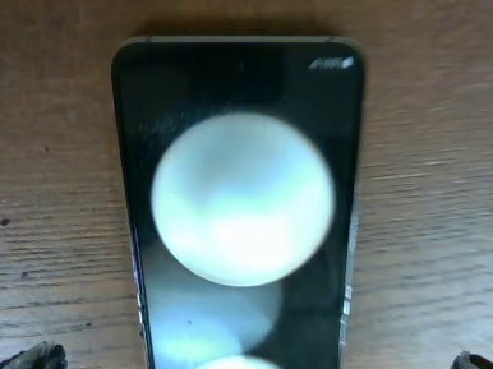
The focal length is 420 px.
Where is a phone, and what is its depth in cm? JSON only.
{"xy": [236, 106], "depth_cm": 12.2}
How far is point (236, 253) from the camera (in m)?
0.138
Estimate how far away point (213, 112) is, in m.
0.122
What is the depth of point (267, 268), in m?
0.141
